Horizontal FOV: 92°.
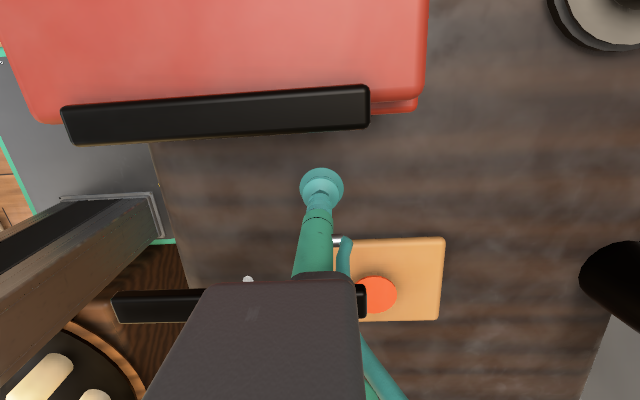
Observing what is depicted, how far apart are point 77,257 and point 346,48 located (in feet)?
2.274

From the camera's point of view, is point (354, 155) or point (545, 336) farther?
point (545, 336)

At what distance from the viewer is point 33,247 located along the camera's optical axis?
0.614 metres

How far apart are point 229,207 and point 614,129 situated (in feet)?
1.104

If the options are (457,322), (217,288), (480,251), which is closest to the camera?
(217,288)

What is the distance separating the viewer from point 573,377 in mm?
365

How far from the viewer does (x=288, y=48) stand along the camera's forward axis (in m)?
0.153

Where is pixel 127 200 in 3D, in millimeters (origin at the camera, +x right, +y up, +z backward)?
(-509, -1, -823)

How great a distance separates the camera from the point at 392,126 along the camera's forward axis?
0.261 meters

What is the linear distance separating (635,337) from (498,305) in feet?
1.270

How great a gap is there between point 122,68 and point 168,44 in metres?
0.029

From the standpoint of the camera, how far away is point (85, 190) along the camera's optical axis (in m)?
0.854

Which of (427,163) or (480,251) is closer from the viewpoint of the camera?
(427,163)

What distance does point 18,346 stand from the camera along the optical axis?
491 millimetres

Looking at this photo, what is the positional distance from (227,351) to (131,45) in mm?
167

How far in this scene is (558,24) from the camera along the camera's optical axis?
0.223 meters

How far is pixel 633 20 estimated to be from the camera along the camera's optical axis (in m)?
0.212

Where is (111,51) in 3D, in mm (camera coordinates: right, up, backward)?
(-105, 75, -157)

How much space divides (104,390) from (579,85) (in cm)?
109.4

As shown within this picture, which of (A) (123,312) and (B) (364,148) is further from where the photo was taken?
(B) (364,148)

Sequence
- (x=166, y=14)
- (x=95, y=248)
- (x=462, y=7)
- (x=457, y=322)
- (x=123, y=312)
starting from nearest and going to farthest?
1. (x=166, y=14)
2. (x=123, y=312)
3. (x=462, y=7)
4. (x=457, y=322)
5. (x=95, y=248)

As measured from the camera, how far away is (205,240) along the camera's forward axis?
31.4cm

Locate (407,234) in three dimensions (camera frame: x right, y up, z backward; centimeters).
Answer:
(8.5, -3.3, -30.1)
